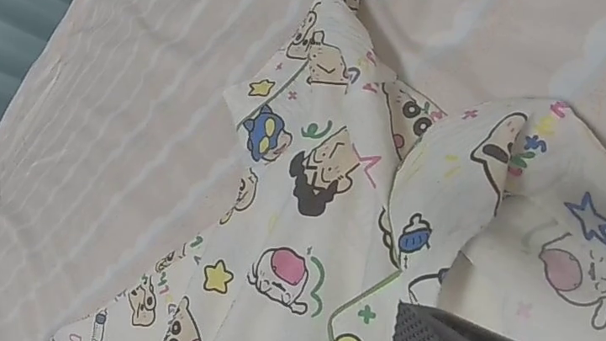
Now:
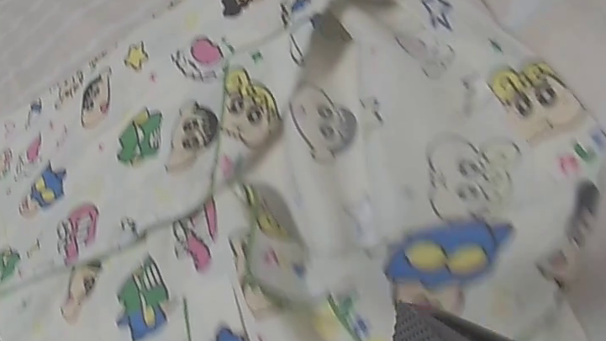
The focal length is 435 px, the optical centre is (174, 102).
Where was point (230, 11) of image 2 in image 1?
[309, 208]
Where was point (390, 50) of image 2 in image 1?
[545, 295]
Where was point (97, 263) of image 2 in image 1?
out of view
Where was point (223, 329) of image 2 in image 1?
out of view
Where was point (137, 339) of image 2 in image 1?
out of view
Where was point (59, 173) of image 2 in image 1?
out of view
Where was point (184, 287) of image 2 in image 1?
out of view
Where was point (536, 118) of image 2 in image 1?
out of view
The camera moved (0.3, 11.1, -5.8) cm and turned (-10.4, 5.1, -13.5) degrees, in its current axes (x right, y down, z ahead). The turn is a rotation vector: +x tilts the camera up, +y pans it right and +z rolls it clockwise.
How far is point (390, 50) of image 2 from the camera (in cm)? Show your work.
Same point in image 1: (545, 295)
Lens distortion: too large to triangulate
Estimated depth ≈ 21.9 cm
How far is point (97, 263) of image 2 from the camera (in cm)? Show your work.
Same point in image 1: out of view, so can't triangulate
Estimated depth ≈ 30.5 cm
